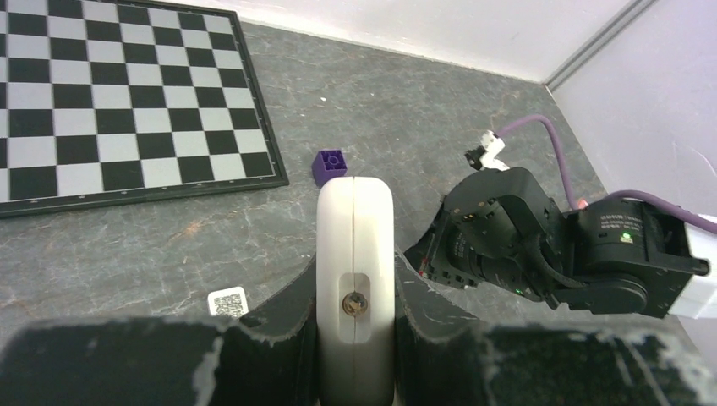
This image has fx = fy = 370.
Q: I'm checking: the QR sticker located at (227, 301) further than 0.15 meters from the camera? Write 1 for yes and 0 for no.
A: 1
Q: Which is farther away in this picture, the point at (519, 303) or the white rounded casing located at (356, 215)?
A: The point at (519, 303)
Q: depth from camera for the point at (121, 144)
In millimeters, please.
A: 395 millimeters
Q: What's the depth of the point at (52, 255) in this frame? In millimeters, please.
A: 340 millimeters
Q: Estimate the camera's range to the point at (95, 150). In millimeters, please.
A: 380 millimeters
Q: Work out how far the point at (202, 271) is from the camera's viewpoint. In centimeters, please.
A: 38.7 centimeters
